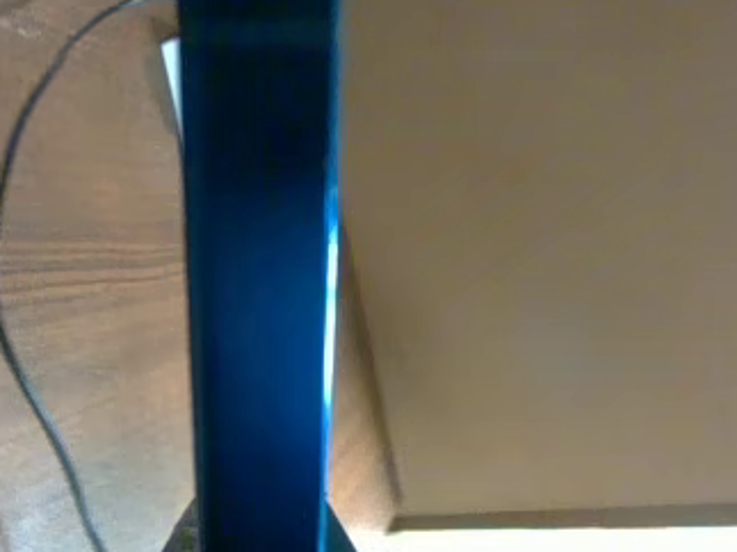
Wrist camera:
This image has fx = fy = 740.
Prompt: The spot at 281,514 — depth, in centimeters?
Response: 6.2

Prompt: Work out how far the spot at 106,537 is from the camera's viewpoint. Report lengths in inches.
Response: 16.7

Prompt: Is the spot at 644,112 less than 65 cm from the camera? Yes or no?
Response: No

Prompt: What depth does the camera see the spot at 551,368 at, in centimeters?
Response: 101.2

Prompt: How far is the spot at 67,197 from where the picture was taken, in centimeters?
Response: 44.7

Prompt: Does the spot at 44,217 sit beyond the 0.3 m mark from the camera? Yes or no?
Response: Yes

